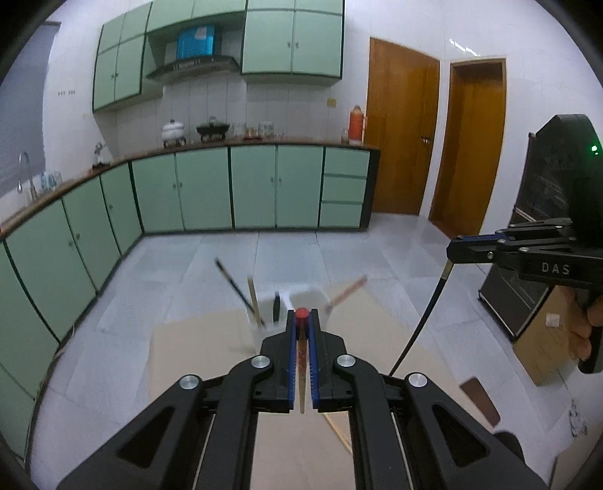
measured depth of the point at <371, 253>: 6.0 feet
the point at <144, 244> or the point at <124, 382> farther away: The point at <144, 244>
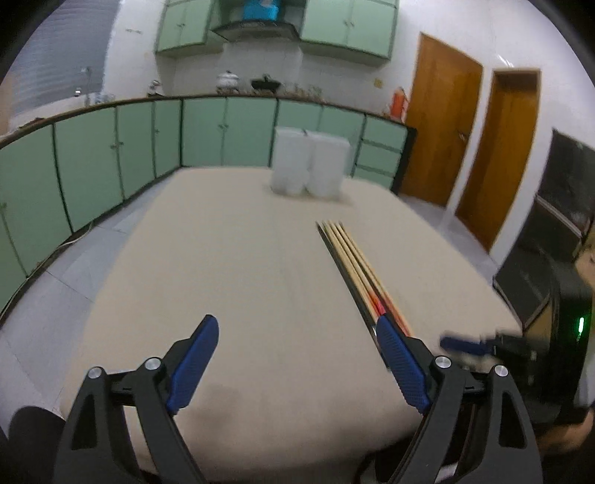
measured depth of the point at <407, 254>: 1.1 feet
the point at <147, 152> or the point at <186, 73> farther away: The point at <186, 73>
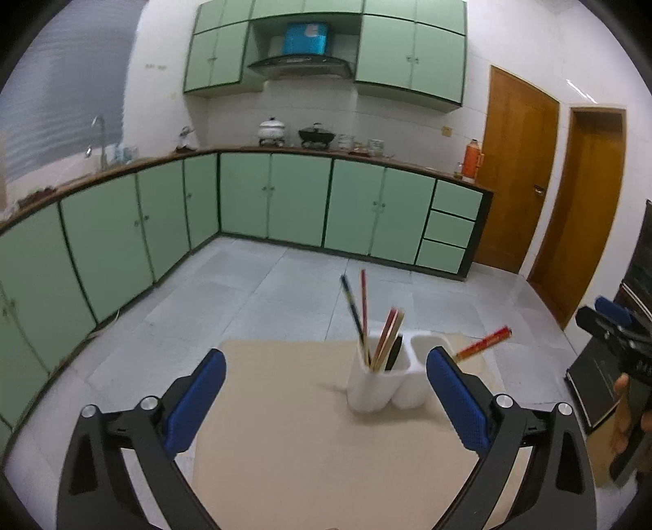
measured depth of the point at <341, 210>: 5.9 feet
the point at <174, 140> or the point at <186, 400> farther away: The point at <174, 140>
